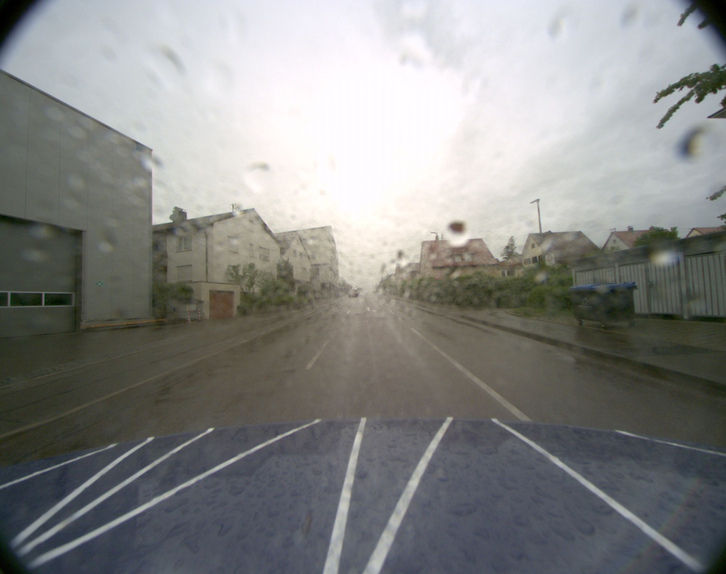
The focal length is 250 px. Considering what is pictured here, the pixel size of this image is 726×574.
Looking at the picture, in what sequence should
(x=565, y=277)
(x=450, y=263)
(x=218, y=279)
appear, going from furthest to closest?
(x=450, y=263), (x=218, y=279), (x=565, y=277)

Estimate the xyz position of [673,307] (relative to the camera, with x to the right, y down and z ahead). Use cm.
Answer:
(891, 51, 735)

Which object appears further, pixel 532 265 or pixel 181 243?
pixel 532 265

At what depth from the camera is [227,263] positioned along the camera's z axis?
23473 mm

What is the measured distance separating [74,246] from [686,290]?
2398cm

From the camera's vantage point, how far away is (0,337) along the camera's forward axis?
1034 cm

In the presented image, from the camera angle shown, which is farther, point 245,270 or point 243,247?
point 243,247

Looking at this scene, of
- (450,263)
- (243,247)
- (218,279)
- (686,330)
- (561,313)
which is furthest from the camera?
(450,263)

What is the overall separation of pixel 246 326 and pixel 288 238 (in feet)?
111

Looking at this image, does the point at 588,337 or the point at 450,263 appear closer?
the point at 588,337

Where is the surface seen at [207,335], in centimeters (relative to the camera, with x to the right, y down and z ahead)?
(-665, 191, 1083)

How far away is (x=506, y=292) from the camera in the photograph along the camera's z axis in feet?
61.4

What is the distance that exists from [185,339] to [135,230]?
9.92 metres

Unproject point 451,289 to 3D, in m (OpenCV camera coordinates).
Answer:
(6.91, 0.01, 20.30)

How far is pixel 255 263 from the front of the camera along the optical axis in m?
27.5

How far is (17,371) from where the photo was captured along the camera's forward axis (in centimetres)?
590

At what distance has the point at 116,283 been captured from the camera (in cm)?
1382

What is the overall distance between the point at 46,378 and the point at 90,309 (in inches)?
404

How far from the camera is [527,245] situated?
46613mm

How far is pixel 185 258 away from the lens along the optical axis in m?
22.8

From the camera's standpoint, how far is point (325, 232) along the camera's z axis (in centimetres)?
5702

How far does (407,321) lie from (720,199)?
9.45m

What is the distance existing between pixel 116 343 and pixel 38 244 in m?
7.27
